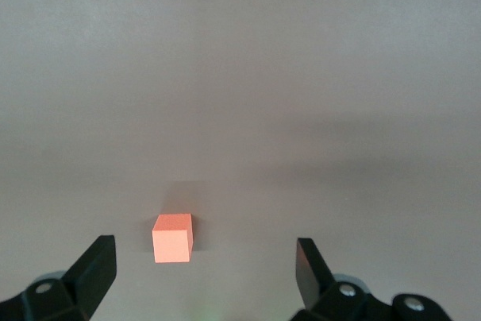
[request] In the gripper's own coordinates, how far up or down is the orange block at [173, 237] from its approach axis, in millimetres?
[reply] Shift 160 mm down.
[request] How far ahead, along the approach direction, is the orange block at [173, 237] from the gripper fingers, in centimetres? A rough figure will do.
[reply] About 34 cm along the axis.
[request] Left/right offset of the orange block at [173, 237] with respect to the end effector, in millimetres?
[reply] 80 mm left, more or less.
